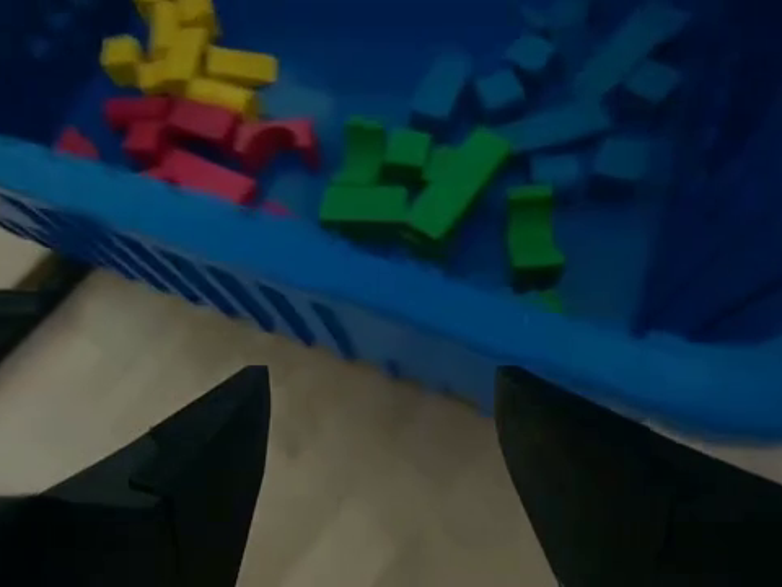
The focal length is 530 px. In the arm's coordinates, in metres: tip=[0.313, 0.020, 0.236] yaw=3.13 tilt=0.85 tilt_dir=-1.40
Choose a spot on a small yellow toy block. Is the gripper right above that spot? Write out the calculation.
Small yellow toy block: at (245, 67)
Going straight down, the gripper lands at: (437, 509)
Error right in the picture ≈ -0.138 m
Error up in the picture ≈ 0.365 m
Picture right, in the arm's axes = (cos(yaw), sin(yaw)) = (cos(3.13), sin(3.13)) = (-1.000, 0.012)
Picture up, in the arm's axes = (-sin(yaw), cos(yaw)) = (-0.012, -1.000)
Move = error right × picture right + error up × picture up = -0.138 × (-1.000, 0.012) + 0.365 × (-0.012, -1.000) = (0.134, -0.367) m
New position = tip + move = (0.313, 0.020) + (0.134, -0.367) = (0.447, -0.347) m
Length of the move = √(0.134² + (-0.367)²) = 0.391 m
Lined up (within 0.02 m)? 0.391 ≥ 0.02, so no
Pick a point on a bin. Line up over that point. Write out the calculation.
Bin: at (693, 361)
Going straight down, the gripper lands at: (437, 509)
Error right in the picture ≈ 0.075 m
Error up in the picture ≈ 0.014 m
Picture right, in the arm's axes = (cos(yaw), sin(yaw)) = (cos(3.13), sin(3.13)) = (-1.000, 0.012)
Picture up, in the arm's axes = (-sin(yaw), cos(yaw)) = (-0.012, -1.000)
Move = error right × picture right + error up × picture up = 0.075 × (-1.000, 0.012) + 0.014 × (-0.012, -1.000) = (-0.075, -0.013) m
New position = tip + move = (0.313, 0.020) + (-0.075, -0.013) = (0.238, 0.007) m
Length of the move = √((-0.075)² + (-0.013)²) = 0.076 m
Lined up already (within 0.02 m)? 0.076 ≥ 0.02, so no
